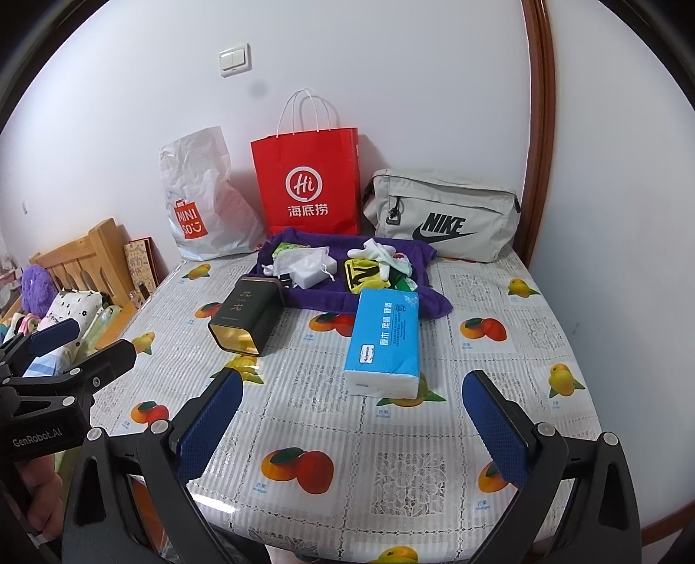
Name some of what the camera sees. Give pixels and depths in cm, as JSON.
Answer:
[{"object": "dark tea tin", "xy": [246, 315], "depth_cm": 36.6}, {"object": "blue tissue pack", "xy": [385, 343], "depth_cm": 31.9}, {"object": "purple towel", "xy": [304, 300], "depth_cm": 45.4}]

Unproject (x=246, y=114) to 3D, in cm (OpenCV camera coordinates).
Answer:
(-28.2, -47.7, 54.5)

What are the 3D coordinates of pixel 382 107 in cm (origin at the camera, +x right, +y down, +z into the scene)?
(7.1, -46.1, 53.7)

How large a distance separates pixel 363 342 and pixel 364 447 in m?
0.130

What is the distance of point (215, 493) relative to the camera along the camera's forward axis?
0.214 m

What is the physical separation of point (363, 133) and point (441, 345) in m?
0.530

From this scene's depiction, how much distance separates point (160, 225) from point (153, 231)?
0.048 meters

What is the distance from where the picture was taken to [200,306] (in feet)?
1.585

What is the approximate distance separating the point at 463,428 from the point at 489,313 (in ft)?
0.761

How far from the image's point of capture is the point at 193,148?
1.398ft

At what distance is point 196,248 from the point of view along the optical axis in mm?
587

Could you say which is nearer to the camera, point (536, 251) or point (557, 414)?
point (557, 414)

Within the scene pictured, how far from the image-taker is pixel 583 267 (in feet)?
1.476

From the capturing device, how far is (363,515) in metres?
0.205

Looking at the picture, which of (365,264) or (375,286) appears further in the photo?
(365,264)

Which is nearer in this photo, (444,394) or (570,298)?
(444,394)

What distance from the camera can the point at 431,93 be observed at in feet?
1.640

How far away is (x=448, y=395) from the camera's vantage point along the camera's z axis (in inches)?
12.48
